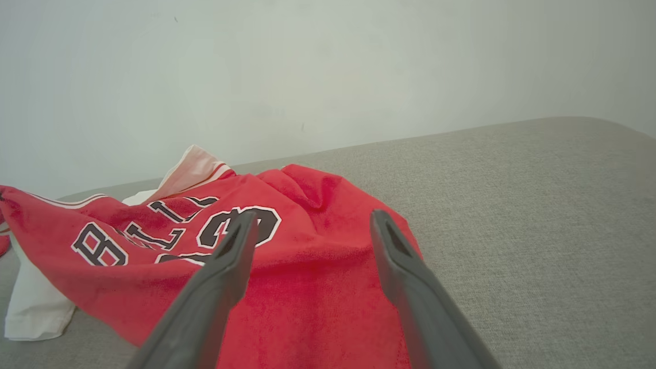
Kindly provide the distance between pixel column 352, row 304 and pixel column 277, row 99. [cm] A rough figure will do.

That's roughly 49 centimetres.

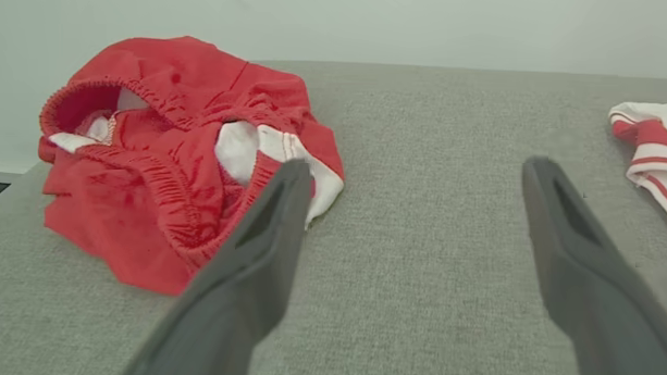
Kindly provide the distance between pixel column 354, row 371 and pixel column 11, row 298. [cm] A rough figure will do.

That's roughly 18 centimetres.

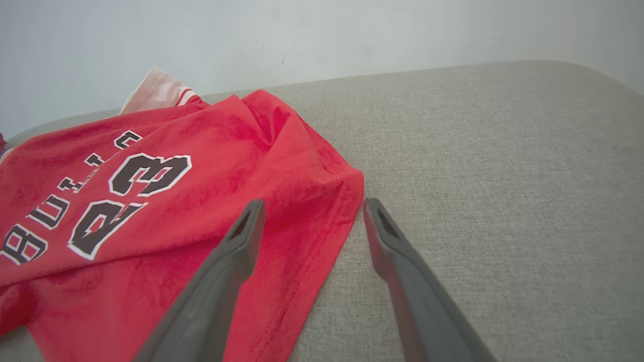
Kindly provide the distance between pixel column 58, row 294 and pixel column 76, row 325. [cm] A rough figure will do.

That's roughly 3 centimetres.

